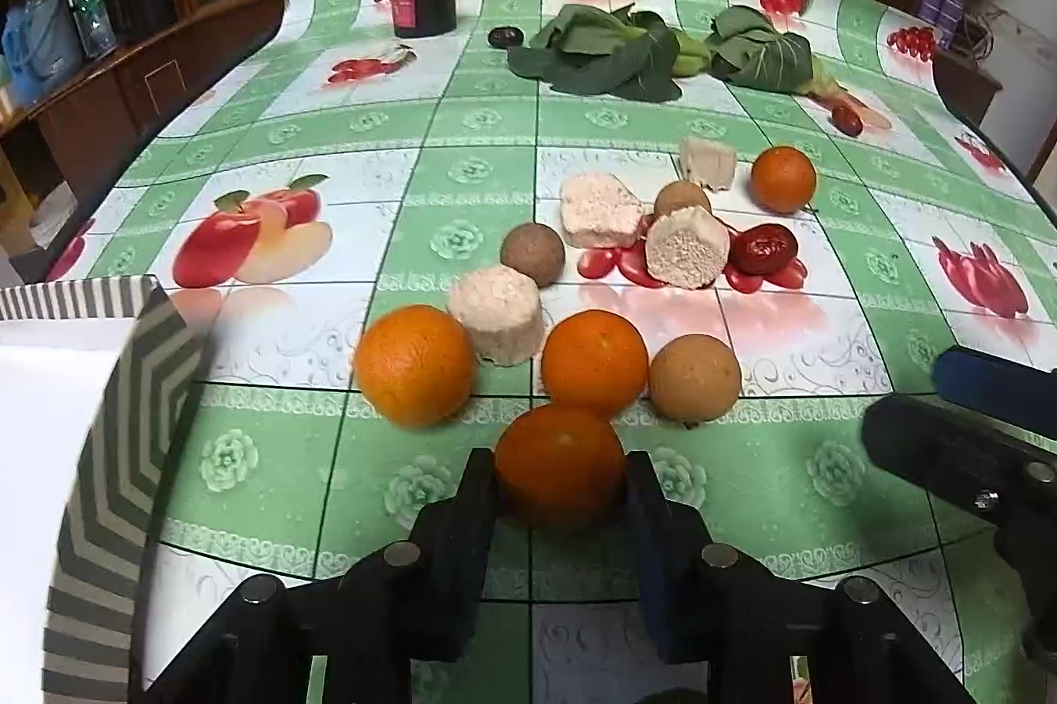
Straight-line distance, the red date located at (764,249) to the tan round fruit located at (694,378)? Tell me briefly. It comes to 0.074 m.
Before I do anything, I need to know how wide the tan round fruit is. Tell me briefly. Somewhere near 0.028 m.
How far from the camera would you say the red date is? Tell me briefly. About 0.168 m.
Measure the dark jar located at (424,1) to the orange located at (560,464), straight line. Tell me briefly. Roughly 0.396 m.
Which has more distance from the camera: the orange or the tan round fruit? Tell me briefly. The tan round fruit is further away.
